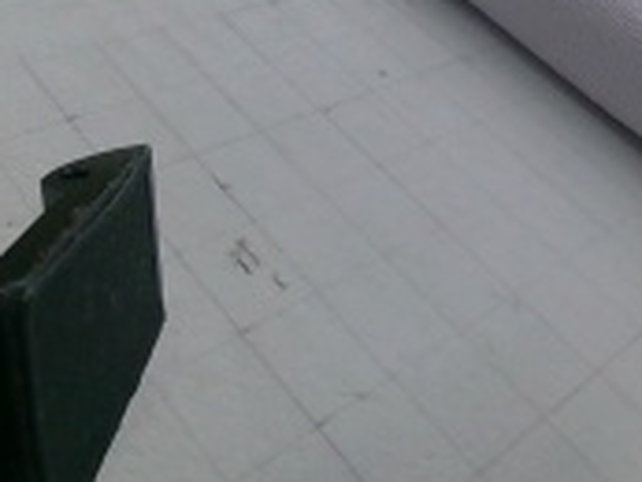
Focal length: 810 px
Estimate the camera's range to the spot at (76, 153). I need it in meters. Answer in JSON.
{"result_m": 0.186}
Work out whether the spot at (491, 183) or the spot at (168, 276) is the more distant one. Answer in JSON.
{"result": "spot at (491, 183)"}
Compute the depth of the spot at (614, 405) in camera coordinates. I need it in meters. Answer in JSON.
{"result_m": 0.169}
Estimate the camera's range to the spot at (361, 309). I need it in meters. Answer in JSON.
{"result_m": 0.172}
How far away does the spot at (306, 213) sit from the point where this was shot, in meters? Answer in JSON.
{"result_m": 0.188}
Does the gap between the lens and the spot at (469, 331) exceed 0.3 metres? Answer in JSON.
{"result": false}
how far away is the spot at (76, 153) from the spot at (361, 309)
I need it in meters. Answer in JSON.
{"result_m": 0.074}
